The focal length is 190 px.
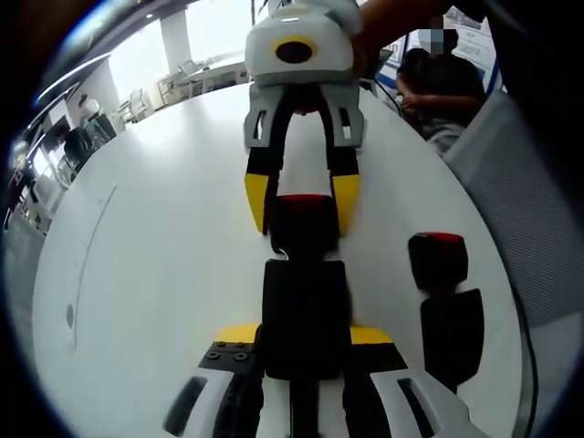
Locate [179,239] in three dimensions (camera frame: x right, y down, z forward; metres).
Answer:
(-0.120, 0.007, 0.163)

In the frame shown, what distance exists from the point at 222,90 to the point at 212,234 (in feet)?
1.798

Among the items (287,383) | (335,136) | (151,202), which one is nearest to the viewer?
(287,383)

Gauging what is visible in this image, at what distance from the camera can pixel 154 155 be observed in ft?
0.852

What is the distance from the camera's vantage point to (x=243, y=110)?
318 millimetres

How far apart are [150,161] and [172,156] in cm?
6.1

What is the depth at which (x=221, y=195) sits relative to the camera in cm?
19.0

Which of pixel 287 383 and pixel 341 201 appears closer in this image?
pixel 287 383

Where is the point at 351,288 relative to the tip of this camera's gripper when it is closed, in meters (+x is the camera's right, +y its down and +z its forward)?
(0.034, -0.016, 0.021)

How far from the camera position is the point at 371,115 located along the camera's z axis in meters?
0.296

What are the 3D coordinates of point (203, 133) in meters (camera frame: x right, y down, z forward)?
(-0.171, -0.174, 0.276)

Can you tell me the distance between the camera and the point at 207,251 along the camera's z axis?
0.156 metres

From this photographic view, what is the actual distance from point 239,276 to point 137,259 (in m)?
0.128

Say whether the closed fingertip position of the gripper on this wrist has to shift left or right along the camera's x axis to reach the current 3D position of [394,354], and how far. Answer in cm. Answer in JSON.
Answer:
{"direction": "right", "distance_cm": 3.8}

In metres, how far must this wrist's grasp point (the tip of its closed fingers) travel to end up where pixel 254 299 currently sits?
0.043

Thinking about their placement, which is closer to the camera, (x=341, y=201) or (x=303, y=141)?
(x=341, y=201)

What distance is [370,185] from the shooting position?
19.3 cm

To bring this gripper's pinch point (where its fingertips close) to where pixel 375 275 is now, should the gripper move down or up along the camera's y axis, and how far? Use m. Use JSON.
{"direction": "up", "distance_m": 0.025}

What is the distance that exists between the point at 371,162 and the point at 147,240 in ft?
0.911

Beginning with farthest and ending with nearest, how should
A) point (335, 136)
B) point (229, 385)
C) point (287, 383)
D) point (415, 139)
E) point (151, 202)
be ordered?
point (415, 139) → point (151, 202) → point (335, 136) → point (287, 383) → point (229, 385)

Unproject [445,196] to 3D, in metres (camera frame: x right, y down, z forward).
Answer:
(0.179, -0.044, 0.187)

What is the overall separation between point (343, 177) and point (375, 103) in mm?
345

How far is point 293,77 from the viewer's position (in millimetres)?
115

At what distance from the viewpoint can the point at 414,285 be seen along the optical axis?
0.442ft

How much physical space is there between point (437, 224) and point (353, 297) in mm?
122

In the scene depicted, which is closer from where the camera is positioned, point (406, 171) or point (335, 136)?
point (335, 136)

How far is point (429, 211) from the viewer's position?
0.573 ft
